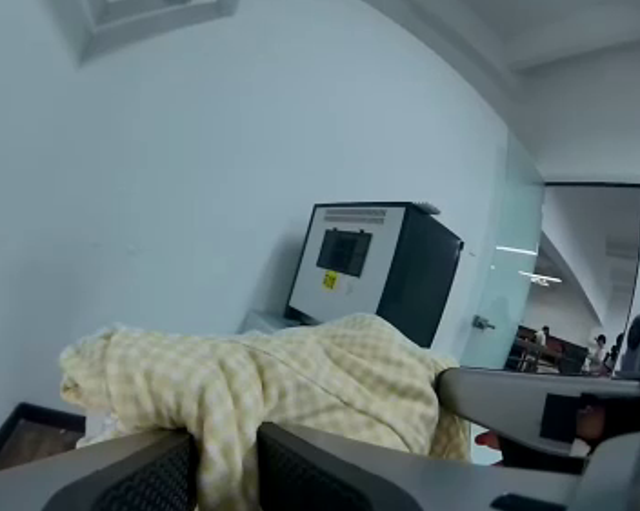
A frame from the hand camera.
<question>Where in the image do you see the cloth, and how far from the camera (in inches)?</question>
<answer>(244, 391), 3.6 inches</answer>
